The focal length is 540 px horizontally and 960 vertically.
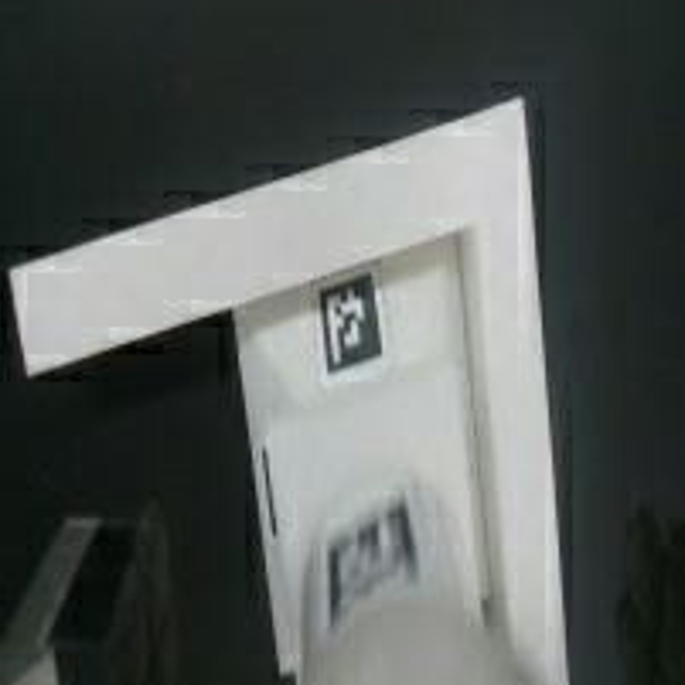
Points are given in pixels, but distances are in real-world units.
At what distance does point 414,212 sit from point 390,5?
0.051m

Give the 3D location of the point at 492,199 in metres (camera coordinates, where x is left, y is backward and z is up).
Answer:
(-0.051, -0.182, 0.028)

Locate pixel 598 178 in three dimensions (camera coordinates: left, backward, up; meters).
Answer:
(-0.101, -0.209, 0.036)

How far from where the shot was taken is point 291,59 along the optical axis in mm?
203

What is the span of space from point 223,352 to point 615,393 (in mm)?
157

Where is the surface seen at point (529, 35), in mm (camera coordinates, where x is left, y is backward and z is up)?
(-72, -203, 66)

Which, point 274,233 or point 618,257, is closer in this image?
point 274,233

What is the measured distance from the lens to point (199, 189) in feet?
0.675

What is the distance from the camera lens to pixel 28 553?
215 mm

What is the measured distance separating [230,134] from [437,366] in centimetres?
9.4

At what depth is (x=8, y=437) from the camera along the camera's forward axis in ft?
0.693

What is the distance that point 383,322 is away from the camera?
207mm

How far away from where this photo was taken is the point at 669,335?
215 millimetres

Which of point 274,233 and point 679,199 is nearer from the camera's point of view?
point 274,233

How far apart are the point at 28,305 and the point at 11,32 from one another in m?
0.063

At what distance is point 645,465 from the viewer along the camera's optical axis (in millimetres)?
220

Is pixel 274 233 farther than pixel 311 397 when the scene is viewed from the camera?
No

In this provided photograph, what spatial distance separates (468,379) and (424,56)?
0.072 m

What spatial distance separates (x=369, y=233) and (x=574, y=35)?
9.4 centimetres

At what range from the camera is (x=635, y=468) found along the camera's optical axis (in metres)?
0.220

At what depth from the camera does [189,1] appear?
200 mm
